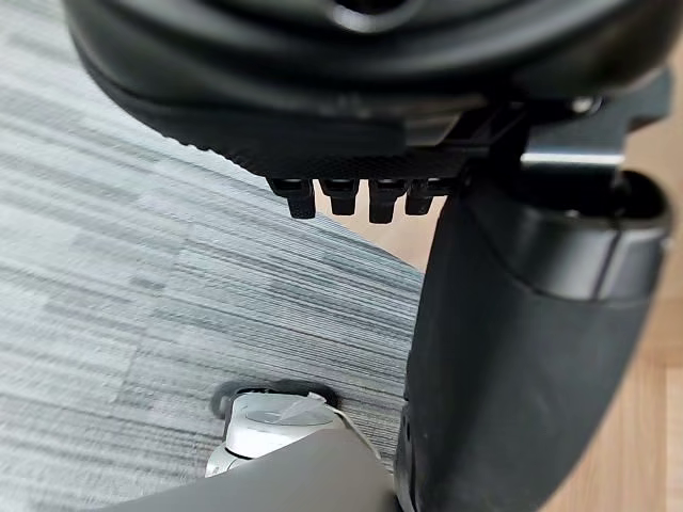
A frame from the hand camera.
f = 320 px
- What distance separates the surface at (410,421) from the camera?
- 7.3 centimeters
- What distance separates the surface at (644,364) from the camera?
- 59.5 centimeters
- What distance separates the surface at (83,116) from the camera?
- 53.4 centimeters
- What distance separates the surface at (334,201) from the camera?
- 14.1 centimeters
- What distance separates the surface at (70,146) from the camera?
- 51.8 centimeters
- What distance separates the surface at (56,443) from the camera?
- 43.0 centimeters
